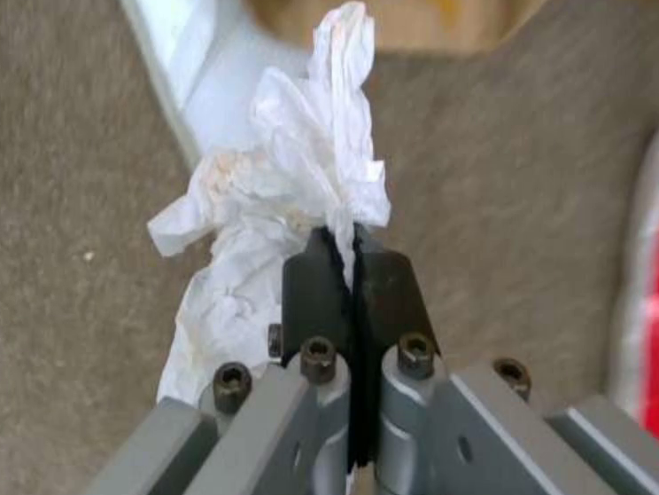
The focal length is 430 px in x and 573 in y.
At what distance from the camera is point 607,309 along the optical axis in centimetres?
27.9

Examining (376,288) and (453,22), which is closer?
(376,288)

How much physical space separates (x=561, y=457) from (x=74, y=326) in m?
0.232

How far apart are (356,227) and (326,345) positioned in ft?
0.145

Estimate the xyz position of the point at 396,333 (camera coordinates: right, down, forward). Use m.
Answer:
(0.015, 0.015, 0.102)

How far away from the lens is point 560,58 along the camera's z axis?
0.932 feet

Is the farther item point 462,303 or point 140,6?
point 462,303

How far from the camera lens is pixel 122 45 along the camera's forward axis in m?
0.237

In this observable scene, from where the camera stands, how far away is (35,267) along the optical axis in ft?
0.725

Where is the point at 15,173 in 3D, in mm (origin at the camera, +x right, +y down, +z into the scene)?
(-171, -30, 222)

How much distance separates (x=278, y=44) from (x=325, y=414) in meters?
0.183

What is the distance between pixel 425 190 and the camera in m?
0.266

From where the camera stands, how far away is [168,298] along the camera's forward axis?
0.233m

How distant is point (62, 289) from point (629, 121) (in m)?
0.350

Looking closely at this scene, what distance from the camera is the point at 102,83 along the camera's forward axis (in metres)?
0.233

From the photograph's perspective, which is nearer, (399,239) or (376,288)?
(376,288)

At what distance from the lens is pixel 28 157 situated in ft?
0.734
